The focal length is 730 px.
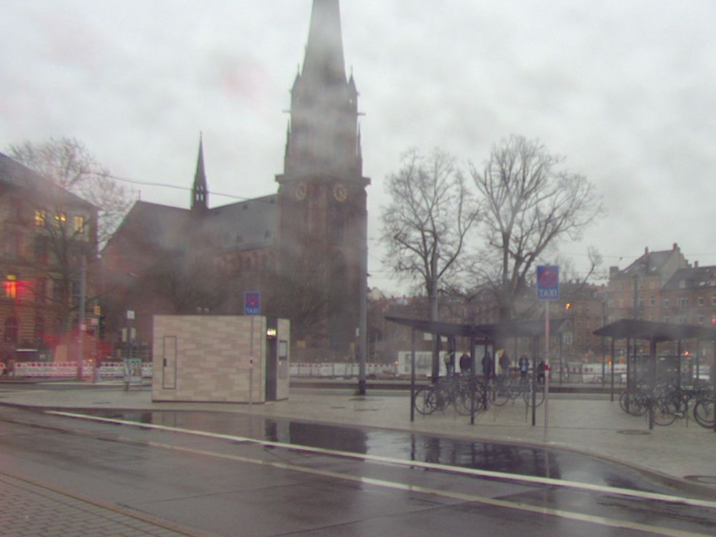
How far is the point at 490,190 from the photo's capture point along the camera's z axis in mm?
61326

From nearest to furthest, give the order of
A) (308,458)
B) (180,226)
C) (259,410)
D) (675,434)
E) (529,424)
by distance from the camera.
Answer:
(308,458) < (675,434) < (529,424) < (259,410) < (180,226)

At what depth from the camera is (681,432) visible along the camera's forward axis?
52.5 feet

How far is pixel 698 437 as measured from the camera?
14.9m

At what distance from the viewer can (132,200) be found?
72.2 meters

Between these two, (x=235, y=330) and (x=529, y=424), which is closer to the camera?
(x=529, y=424)

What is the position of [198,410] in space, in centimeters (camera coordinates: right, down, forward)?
(-506, 449, 2400)

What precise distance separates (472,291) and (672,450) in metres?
46.7

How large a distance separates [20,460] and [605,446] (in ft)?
30.9

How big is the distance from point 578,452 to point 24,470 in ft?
26.3

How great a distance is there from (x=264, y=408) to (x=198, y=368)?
2598 mm

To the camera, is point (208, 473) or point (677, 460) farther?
point (208, 473)

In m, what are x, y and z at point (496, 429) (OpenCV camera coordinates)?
(3.18, 3.56, 16.14)

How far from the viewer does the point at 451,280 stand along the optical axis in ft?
196

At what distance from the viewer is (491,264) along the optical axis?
2333 inches

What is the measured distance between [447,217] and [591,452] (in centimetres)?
6127

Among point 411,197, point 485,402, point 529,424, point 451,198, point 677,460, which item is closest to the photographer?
point 677,460

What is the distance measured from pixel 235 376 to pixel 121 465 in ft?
44.4

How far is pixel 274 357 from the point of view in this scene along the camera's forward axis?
82.6 feet

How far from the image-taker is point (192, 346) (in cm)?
2425

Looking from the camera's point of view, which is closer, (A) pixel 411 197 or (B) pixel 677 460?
(B) pixel 677 460

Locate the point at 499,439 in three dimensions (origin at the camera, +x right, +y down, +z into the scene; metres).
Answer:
(2.69, 3.16, 13.42)

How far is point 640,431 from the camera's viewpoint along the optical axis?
1696 centimetres
